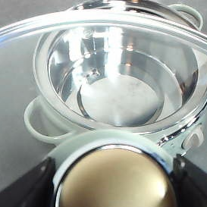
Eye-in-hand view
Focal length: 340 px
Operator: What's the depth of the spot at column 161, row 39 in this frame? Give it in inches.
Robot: 8.2 in
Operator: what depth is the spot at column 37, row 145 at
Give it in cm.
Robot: 52.2 cm
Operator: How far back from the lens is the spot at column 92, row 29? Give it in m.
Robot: 0.204 m
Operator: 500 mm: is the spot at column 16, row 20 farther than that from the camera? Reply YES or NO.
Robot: YES
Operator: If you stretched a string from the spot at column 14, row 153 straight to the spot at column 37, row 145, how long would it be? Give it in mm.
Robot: 36 mm
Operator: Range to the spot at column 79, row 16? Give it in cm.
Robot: 19.2 cm
